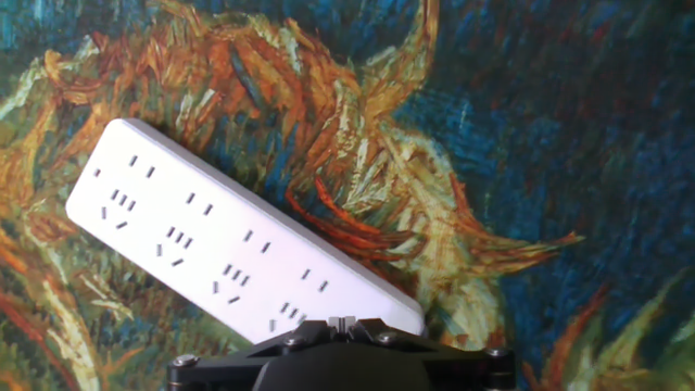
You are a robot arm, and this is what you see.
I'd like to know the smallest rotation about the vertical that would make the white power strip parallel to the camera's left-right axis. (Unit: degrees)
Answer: 32
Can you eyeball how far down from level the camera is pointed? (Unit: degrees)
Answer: 79
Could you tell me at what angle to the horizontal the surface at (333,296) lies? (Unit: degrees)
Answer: 2
